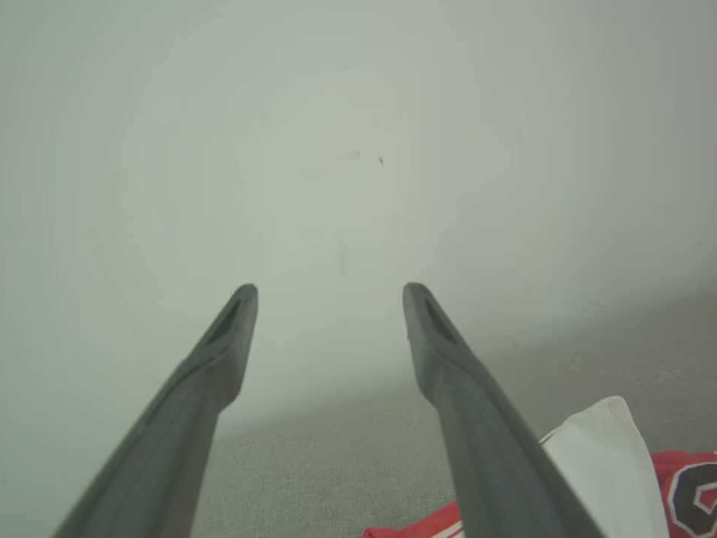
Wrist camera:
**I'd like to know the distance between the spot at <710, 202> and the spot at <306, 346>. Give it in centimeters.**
Close to 67.8 cm.

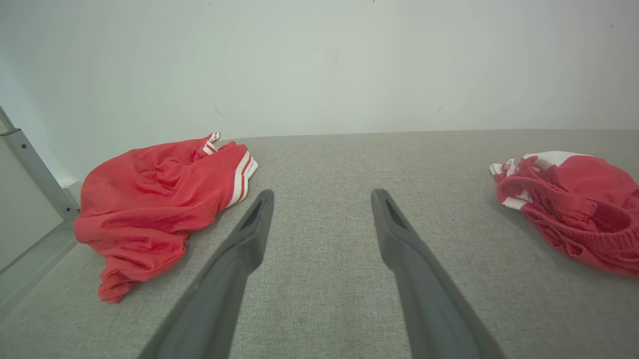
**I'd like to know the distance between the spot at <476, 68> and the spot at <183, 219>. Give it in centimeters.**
Close to 70.5 cm.

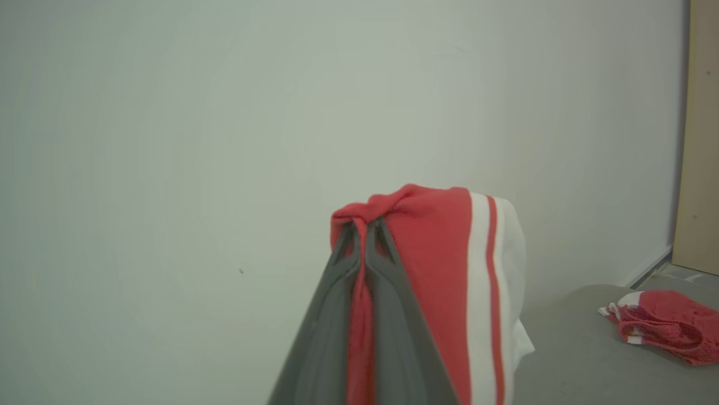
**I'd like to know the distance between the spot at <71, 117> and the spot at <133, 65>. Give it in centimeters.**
Close to 9.5 cm.

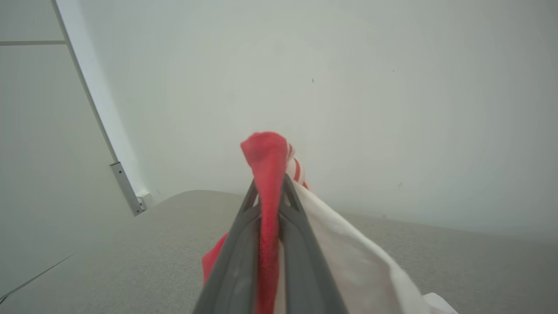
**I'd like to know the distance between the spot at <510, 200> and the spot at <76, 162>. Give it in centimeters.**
Close to 143.3 cm.

